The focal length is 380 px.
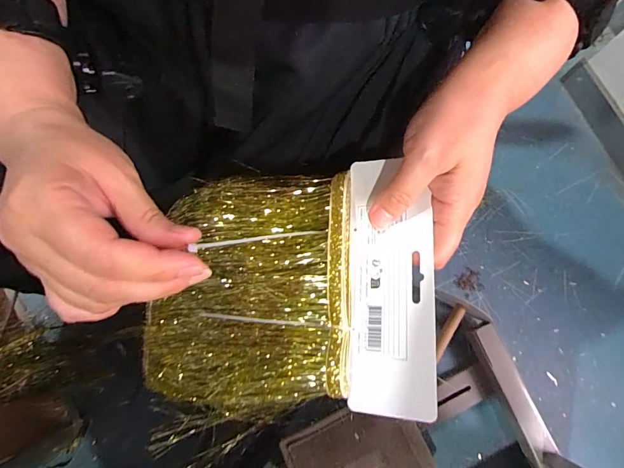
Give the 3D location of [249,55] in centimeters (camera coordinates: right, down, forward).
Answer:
(-4.3, -12.4, 26.4)

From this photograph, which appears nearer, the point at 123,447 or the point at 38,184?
the point at 38,184

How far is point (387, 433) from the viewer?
30.10 inches

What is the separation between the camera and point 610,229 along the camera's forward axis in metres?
0.88

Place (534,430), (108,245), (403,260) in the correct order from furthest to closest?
(534,430) > (403,260) > (108,245)

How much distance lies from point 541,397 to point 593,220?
421mm

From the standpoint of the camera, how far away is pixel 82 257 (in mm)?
165

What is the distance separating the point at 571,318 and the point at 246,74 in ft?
2.97

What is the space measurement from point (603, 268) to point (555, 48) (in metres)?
0.85

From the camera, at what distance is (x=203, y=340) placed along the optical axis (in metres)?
0.28

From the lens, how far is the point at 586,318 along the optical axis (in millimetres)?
856

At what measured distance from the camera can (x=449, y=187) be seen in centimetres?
23.0

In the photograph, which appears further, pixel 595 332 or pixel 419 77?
pixel 595 332

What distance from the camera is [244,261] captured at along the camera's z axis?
27.6cm

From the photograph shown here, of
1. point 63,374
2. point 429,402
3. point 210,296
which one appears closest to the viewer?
point 429,402

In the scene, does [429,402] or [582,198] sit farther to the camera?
[582,198]

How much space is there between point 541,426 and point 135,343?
86.6 centimetres

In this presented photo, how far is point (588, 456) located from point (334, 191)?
0.92 meters

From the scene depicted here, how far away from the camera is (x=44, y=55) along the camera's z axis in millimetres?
224

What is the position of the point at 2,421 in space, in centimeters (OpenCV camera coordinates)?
(-42.8, 25.9, 52.9)

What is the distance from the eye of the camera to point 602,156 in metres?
0.90

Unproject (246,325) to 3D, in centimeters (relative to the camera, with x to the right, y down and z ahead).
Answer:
(-4.6, 6.4, 27.0)

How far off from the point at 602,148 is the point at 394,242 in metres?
0.93
